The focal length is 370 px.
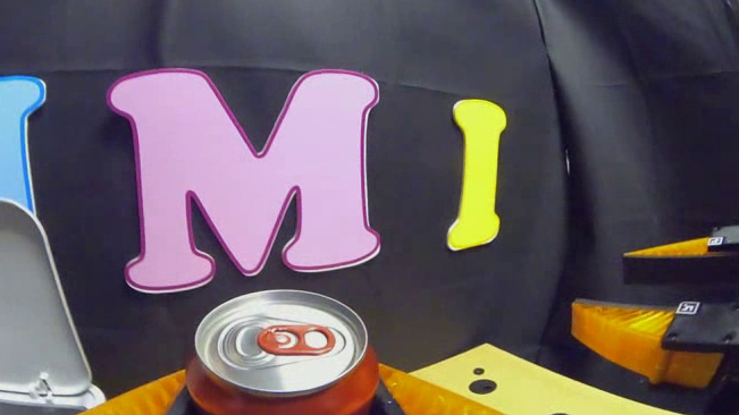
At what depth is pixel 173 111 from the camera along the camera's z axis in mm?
365

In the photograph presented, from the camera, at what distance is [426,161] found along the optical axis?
1.870 feet

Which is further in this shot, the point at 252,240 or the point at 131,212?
the point at 252,240

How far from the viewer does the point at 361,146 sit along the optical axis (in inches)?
19.74

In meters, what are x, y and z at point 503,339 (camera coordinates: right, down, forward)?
(0.347, 0.361, 0.802)

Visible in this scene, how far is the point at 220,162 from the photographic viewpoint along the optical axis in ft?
1.334

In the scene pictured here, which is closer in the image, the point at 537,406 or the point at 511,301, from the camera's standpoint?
the point at 537,406

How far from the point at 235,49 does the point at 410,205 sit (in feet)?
1.193

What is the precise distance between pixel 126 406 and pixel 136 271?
36.0 centimetres

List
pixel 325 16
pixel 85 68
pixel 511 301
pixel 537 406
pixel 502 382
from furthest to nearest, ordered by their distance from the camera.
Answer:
pixel 511 301, pixel 502 382, pixel 537 406, pixel 325 16, pixel 85 68

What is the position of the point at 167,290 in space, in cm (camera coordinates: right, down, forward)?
(-25.4, 12.6, 40.2)

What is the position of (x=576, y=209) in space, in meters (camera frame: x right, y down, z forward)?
(0.517, 0.007, 0.793)

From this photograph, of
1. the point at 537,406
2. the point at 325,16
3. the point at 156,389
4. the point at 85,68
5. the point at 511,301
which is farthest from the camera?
the point at 511,301

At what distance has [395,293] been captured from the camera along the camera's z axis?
596 mm

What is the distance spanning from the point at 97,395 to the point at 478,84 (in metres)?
0.734

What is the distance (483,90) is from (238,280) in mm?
552

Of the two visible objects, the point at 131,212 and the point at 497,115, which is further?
the point at 497,115

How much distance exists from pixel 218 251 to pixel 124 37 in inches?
13.27

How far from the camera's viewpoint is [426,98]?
1.817ft

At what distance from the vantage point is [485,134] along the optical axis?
2.072 ft

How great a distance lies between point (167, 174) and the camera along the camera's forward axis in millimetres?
376

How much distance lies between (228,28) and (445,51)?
0.363 metres

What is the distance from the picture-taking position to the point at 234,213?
42.9cm
